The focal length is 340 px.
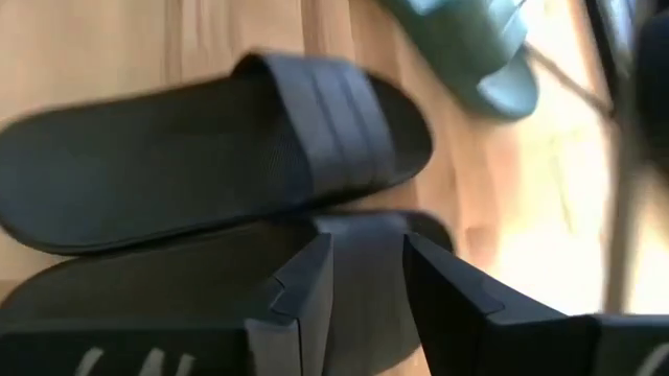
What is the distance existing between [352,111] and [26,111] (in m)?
0.180

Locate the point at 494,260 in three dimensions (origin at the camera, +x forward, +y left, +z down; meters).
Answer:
(0.294, -0.133, 0.062)

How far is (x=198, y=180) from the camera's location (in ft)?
0.593

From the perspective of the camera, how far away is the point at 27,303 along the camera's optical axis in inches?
5.72

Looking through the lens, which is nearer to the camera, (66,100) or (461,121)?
(66,100)

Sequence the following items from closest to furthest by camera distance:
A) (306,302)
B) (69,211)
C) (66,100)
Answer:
(306,302) < (69,211) < (66,100)

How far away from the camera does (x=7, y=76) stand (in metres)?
0.184

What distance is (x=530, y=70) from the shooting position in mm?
349

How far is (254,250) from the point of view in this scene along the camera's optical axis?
187mm

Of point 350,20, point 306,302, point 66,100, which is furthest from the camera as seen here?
point 350,20

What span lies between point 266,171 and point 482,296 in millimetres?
149

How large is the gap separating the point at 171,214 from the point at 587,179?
41.3cm

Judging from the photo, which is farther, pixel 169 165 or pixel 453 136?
pixel 453 136

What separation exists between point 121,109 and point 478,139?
11.13 inches

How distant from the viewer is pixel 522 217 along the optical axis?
319 millimetres

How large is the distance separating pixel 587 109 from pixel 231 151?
42.5cm

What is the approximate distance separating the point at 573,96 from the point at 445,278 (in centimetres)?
43.1

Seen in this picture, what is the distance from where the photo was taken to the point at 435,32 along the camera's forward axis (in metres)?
0.293

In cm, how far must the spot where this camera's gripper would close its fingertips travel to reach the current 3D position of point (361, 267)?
8.2

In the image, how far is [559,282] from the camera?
0.320 meters

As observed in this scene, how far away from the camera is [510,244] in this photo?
30.6 centimetres

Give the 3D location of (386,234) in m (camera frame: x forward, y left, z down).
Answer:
(0.203, -0.027, 0.027)

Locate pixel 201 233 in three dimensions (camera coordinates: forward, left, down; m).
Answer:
(0.180, 0.075, 0.023)

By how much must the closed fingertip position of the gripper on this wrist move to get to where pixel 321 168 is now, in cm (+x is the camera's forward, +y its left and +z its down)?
(6.9, 2.1, -3.0)

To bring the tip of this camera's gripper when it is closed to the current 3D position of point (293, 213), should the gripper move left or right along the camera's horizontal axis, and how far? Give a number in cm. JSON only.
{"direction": "left", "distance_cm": 3.8}

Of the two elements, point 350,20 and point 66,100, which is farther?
point 350,20

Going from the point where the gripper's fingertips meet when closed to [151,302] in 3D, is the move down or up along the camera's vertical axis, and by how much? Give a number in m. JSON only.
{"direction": "down", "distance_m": 0.036}
